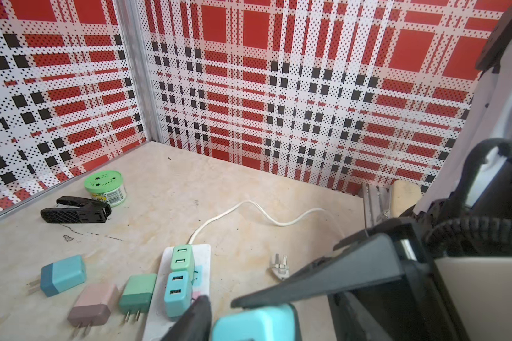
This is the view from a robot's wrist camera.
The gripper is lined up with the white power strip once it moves 15.1cm to the left and 18.7cm down.
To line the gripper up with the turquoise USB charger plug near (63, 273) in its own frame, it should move 31.4cm to the left and 16.4cm down.
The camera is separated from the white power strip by 27.6cm.
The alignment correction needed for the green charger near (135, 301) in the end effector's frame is 19.6cm to the left and 18.3cm down.
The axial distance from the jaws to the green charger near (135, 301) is 14.1cm.
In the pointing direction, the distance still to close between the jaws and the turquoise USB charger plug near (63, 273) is 17.1cm.
